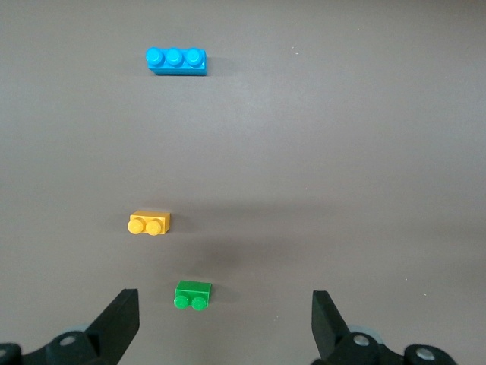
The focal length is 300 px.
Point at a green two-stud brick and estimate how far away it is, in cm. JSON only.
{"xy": [191, 293], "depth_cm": 54.3}
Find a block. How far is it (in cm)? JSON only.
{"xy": [164, 61], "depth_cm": 47.5}
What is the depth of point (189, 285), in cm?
56.2
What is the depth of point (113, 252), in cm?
56.6
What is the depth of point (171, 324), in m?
0.59
